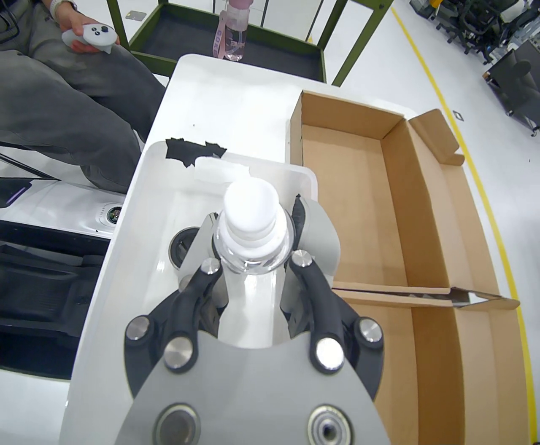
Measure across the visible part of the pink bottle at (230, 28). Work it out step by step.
Real size ≈ 9.6 cm
Opposite edges: (217, 26), (246, 31)
Apparent size = √((246 - 217)² + (31 - 26)²) = 29 px
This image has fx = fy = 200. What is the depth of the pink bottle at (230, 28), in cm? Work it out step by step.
Distance from the camera = focal length × real size / apparent size = 200 × 9.6 / 29 = 66.2 cm
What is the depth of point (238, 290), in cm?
27.6
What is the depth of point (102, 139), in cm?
41.1
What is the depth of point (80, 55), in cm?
42.8
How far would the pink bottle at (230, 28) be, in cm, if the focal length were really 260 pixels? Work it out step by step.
Distance from the camera = focal length × real size / apparent size = 260 × 9.6 / 29 = 86.1 cm
